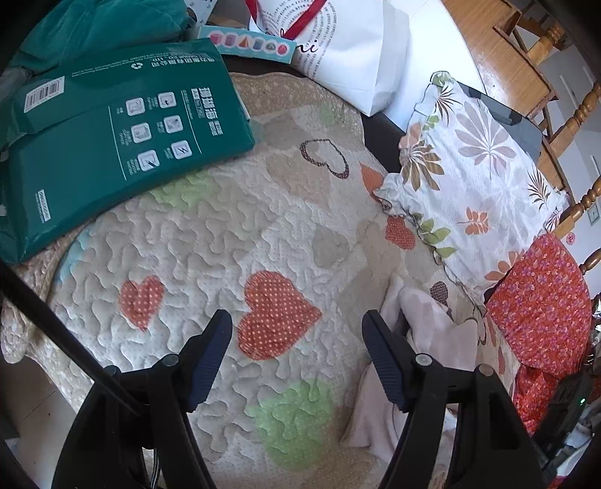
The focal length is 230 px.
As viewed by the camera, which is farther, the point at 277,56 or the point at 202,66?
the point at 277,56

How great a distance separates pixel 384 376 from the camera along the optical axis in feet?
0.258

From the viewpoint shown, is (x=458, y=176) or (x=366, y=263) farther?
(x=458, y=176)

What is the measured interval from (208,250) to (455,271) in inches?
20.43

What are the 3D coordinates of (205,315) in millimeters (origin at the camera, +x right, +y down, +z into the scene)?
(-82, 56, 189)

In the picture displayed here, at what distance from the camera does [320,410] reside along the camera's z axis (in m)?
0.192

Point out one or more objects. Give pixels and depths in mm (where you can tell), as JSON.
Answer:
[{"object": "glossy teal package", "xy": [117, 139], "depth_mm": 157}, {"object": "white paper bag", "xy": [346, 45]}, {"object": "leaf-patterned frilled pillow", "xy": [477, 181], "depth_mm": 379}, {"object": "garment", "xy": [432, 331]}, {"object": "orange flowered cushion", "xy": [541, 297]}]

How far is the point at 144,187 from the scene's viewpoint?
0.637ft

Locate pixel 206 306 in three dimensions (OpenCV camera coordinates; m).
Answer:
(-0.082, 0.048, 0.193)

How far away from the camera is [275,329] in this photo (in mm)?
217

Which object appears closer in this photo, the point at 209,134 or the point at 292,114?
the point at 209,134

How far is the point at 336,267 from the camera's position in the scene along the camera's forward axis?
0.974 ft

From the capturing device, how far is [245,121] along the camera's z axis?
27.1 cm

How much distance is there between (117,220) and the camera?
174 millimetres

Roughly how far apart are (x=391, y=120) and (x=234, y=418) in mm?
773

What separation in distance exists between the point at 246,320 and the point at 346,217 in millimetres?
228

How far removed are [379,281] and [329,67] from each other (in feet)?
1.528

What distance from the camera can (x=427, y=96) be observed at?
41.1cm
